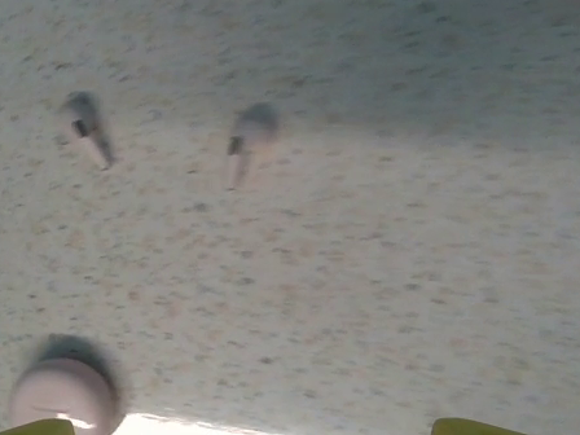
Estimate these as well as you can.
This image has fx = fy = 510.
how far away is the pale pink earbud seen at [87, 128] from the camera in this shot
The distance between the lens and the pale pink earbud seen at [87, 128] is 0.220 m.
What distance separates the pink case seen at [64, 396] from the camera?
The z-distance from the camera to the pink case seen at [64, 396] is 0.210 m.
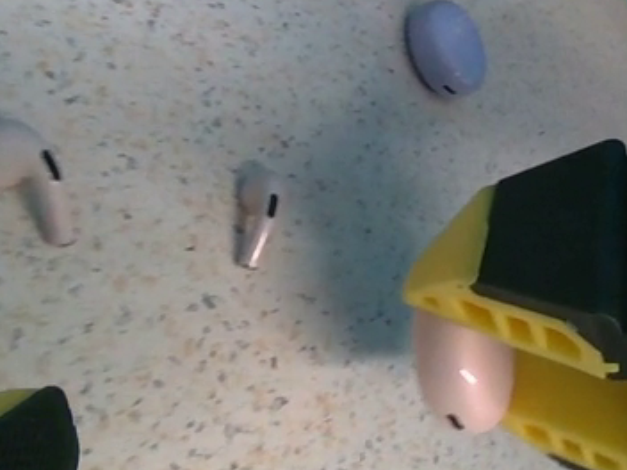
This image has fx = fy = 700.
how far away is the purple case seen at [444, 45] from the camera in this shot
The distance between the lens and the purple case seen at [444, 45] is 0.314 m.
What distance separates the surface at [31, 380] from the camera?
The z-distance from the camera to the surface at [31, 380] is 0.167 m.
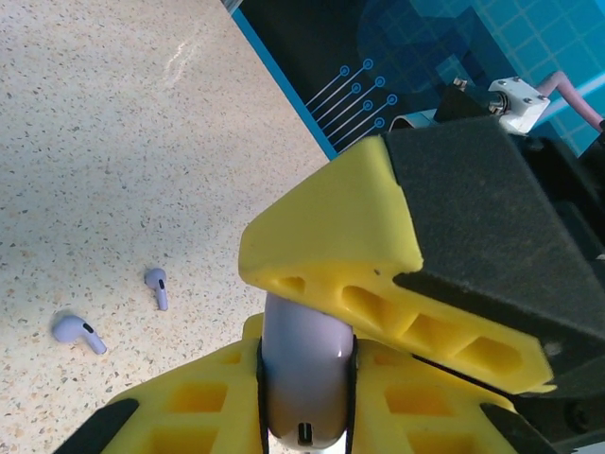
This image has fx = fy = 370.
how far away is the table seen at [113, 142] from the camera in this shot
The distance between the lens and the table seen at [113, 142] is 0.325 m.
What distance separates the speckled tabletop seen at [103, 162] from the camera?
The z-distance from the camera to the speckled tabletop seen at [103, 162] is 0.307 m.
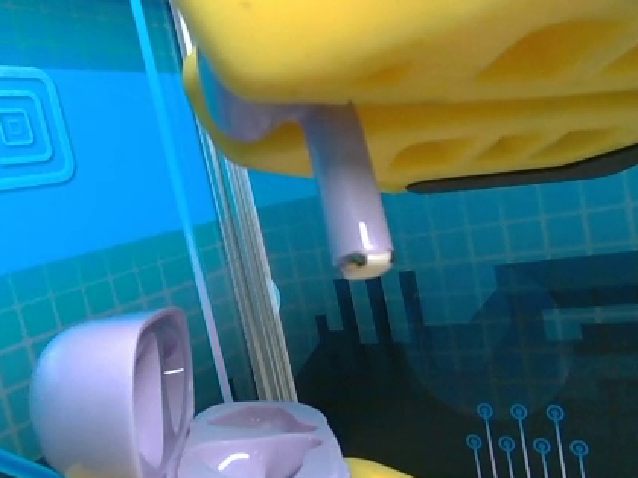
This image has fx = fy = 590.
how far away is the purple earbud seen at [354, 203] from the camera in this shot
The distance between the lens and the purple earbud seen at [354, 203] is 0.059 m.
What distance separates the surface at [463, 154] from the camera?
The z-distance from the camera to the surface at [463, 154] is 0.075 m.
